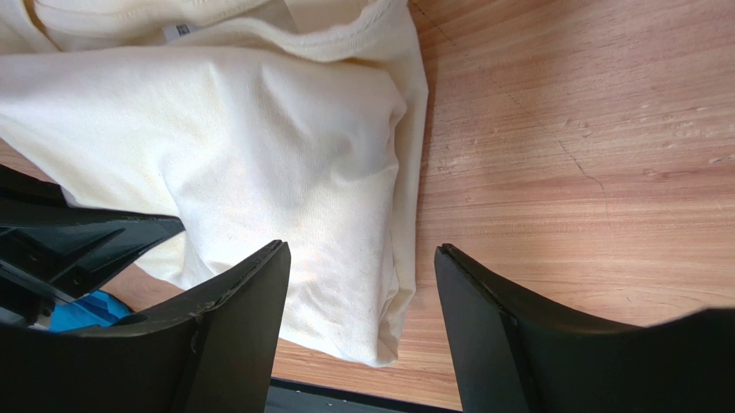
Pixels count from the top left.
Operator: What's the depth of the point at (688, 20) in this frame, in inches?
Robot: approximately 4.2in
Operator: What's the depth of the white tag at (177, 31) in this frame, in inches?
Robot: approximately 6.4in
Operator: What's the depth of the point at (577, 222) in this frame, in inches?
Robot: approximately 6.5in
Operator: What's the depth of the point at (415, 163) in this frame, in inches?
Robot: approximately 6.6in
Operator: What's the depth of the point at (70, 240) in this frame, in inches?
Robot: approximately 8.6in
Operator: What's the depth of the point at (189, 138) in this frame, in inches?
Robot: approximately 6.2in
